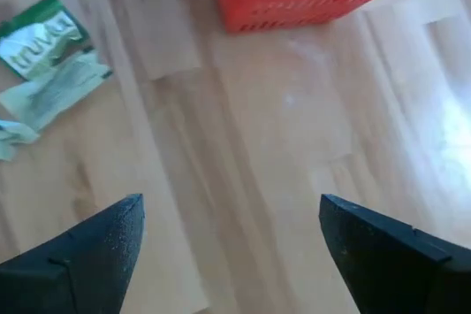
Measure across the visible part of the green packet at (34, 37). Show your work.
True size ≈ 4.7 cm
Opposite edges: (5, 62), (67, 11)
Size in the image = √((67 - 5)² + (62 - 11)²) = 80 px
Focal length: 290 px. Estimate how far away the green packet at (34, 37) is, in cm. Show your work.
Depth = focal length · true size / size in the image = 290 · 4.7 / 80 = 17.0 cm
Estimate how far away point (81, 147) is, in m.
0.172
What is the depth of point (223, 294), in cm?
17.2
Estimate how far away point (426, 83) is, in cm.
21.3
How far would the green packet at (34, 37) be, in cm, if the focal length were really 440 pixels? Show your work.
Depth = focal length · true size / size in the image = 440 · 4.7 / 80 = 25.9 cm
